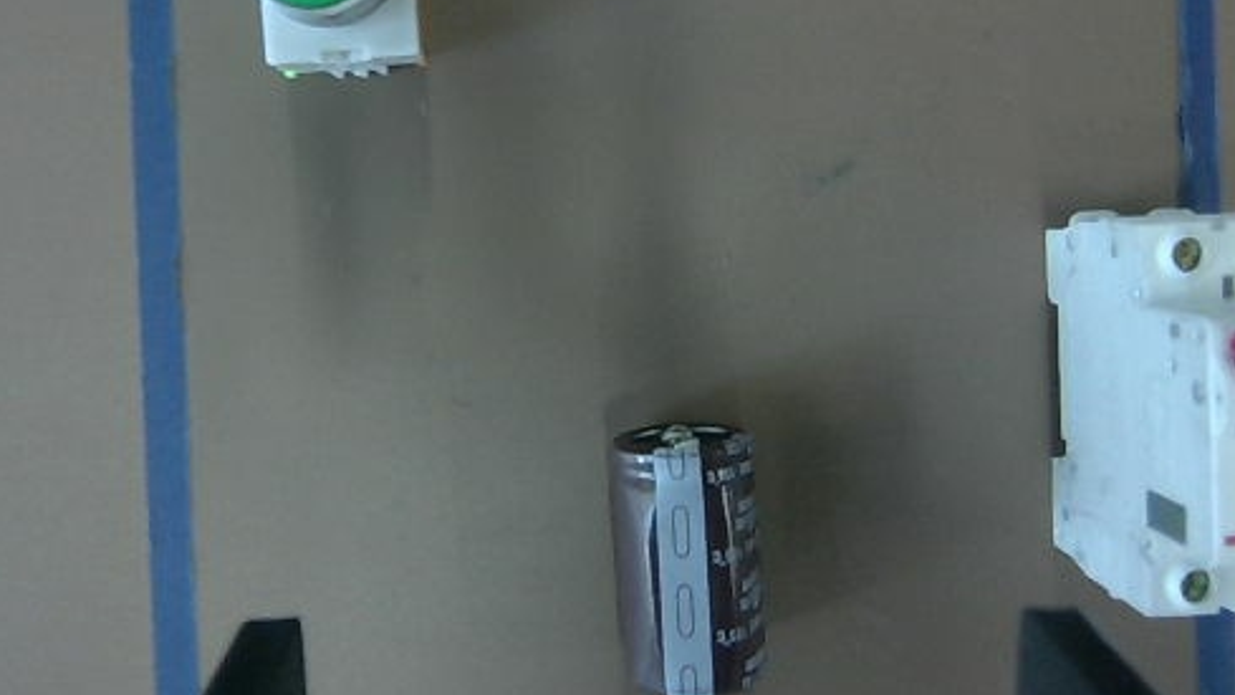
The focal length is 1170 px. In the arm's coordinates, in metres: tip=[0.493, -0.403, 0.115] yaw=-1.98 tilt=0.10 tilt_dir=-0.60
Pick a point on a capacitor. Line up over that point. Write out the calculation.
Capacitor: at (690, 595)
Where the gripper would land: (609, 478)
Offset right in the image ~ 0.017 m
Offset up in the image ~ -0.023 m
Image right, in the arm's axes = (cos(yaw), sin(yaw)) = (cos(-1.98), sin(-1.98)) = (-0.398, -0.917)
Image up, in the arm's axes = (-sin(yaw), cos(yaw)) = (0.917, -0.398)
Move = offset right * image right + offset up * image up = 0.017 * (-0.398, -0.917) + (-0.023) * (0.917, -0.398) = (-0.028, -0.006) m
New position = tip + move = (0.493, -0.403) + (-0.028, -0.006) = (0.465, -0.409) m
Distance to move = sqrt((-0.028)**2 + (-0.006)**2) = 0.029 m
Lined up before the move (within 0.02 m)? 0.029 >= 0.02, so no
